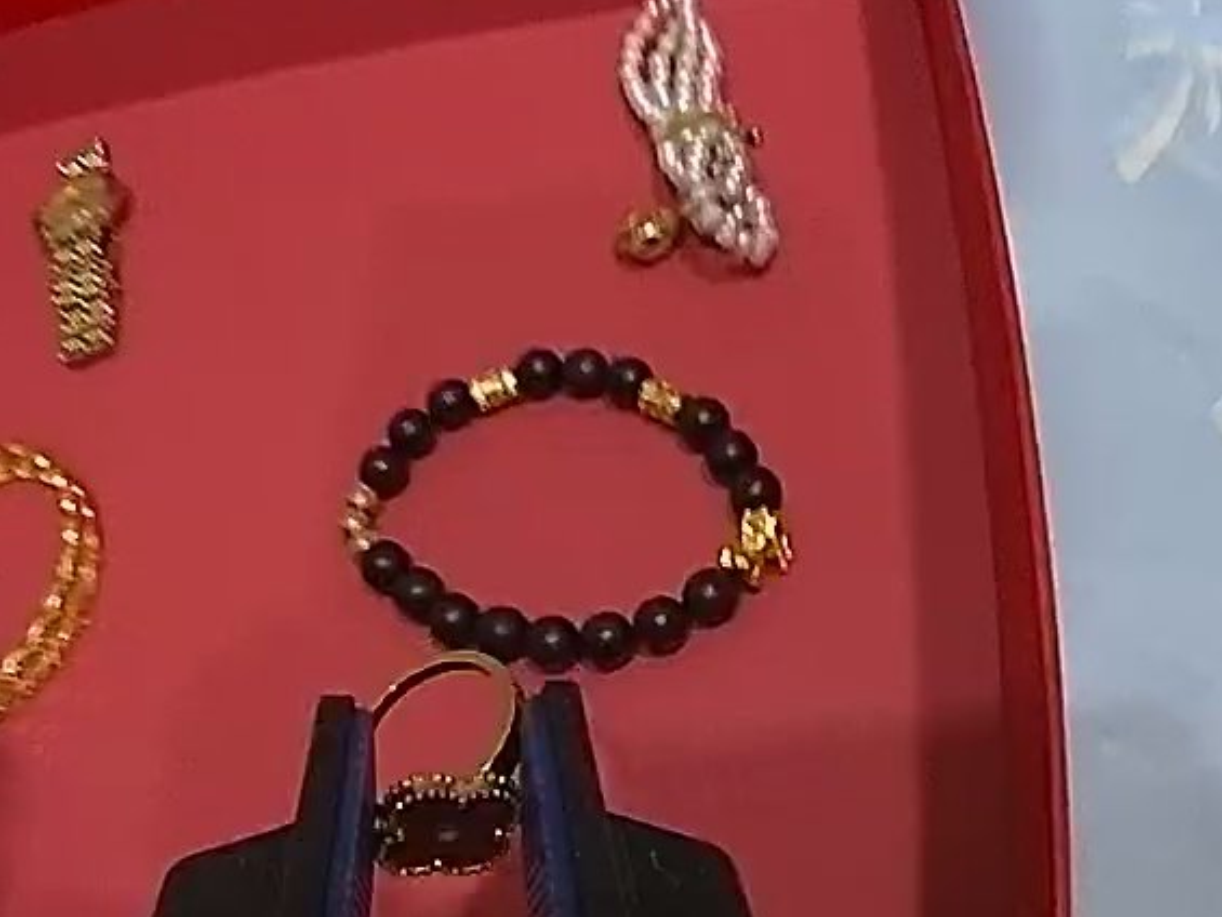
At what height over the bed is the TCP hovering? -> approximately 0.054 m
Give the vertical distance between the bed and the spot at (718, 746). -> approximately 0.000 m
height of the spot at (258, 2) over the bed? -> approximately 0.028 m
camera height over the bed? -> approximately 0.172 m
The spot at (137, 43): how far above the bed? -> approximately 0.023 m
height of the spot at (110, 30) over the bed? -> approximately 0.028 m
